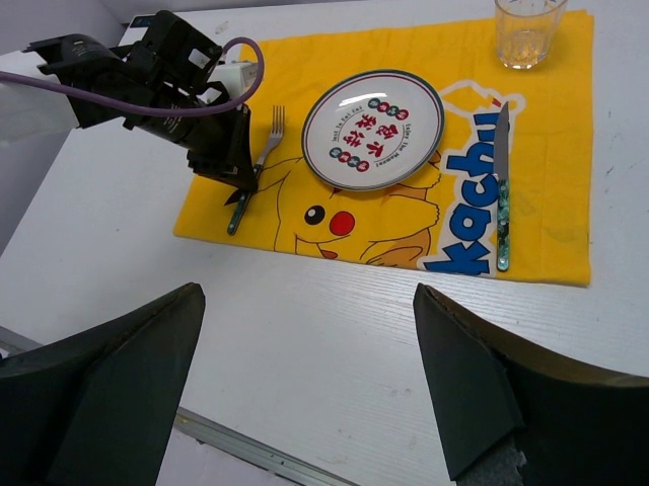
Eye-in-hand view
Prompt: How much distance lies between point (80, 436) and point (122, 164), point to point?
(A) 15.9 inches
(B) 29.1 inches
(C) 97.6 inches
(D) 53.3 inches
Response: B

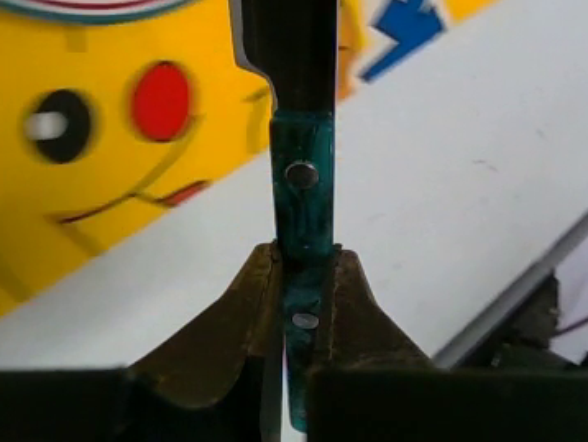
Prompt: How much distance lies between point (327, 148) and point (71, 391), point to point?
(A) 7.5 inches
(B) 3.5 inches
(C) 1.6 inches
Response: B

